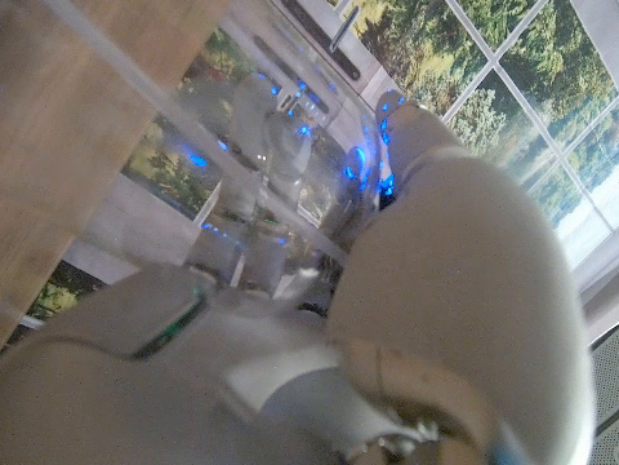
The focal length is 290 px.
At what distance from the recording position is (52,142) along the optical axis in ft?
0.815

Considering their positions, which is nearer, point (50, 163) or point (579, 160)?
point (50, 163)

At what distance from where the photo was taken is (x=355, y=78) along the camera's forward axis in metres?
0.388

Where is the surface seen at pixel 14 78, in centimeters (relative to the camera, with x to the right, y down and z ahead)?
(-15.9, -7.7, 18.2)

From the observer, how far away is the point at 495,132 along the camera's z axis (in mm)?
417

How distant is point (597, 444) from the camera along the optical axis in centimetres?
83.7

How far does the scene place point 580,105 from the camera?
15.91 inches

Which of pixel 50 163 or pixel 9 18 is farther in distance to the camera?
pixel 50 163

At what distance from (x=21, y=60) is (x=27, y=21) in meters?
0.022

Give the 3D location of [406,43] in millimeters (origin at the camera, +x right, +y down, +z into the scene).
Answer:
(131, -232, 379)

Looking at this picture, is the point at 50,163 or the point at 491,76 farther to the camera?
the point at 491,76

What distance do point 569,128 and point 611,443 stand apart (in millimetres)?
1060

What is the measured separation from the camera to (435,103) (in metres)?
0.403

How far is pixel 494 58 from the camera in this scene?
0.385 metres

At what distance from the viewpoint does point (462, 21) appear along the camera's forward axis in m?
0.372

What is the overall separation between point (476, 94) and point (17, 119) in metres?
0.480

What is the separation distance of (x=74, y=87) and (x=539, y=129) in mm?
558

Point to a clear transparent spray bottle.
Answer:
[249,142]
